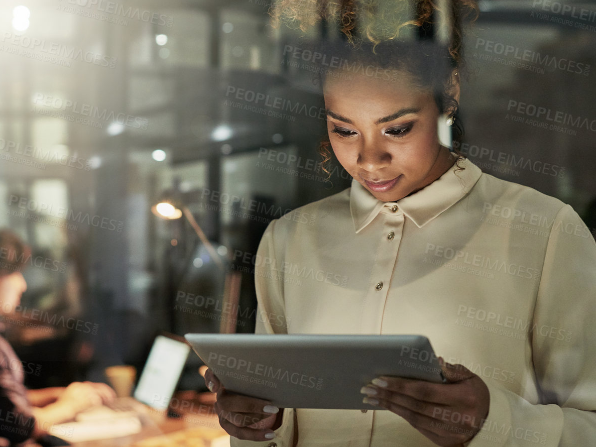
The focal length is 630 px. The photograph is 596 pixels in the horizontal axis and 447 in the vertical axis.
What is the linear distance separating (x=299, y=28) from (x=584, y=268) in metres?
0.84

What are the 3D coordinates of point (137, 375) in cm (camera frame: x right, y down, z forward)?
(-72, 68, 279)

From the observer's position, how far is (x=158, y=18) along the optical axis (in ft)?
8.41

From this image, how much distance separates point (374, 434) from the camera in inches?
51.2

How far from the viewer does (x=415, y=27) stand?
139 centimetres

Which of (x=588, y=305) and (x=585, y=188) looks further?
(x=585, y=188)

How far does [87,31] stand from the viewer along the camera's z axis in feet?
9.85

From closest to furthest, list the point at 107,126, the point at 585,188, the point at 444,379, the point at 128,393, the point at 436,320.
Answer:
the point at 444,379 → the point at 436,320 → the point at 585,188 → the point at 128,393 → the point at 107,126

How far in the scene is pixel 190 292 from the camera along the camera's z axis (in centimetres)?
263

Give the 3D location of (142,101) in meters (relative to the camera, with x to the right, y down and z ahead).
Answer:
(-0.70, -0.55, 2.77)

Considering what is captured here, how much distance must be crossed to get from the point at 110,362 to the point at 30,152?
134 centimetres

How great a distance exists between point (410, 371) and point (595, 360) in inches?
16.4

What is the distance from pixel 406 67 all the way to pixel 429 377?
0.66 meters

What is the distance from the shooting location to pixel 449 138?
136 centimetres

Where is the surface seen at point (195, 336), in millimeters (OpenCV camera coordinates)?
(-178, 196, 1081)

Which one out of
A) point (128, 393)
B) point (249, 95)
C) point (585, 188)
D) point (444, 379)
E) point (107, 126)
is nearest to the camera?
point (444, 379)

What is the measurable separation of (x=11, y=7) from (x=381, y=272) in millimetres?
2798

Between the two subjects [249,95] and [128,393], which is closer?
[249,95]

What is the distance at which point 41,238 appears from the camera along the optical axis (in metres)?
3.49

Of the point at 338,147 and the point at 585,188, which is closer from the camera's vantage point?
the point at 338,147

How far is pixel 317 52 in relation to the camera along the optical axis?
1466mm

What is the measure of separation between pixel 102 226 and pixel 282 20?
2.12 metres

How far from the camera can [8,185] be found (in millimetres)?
3566
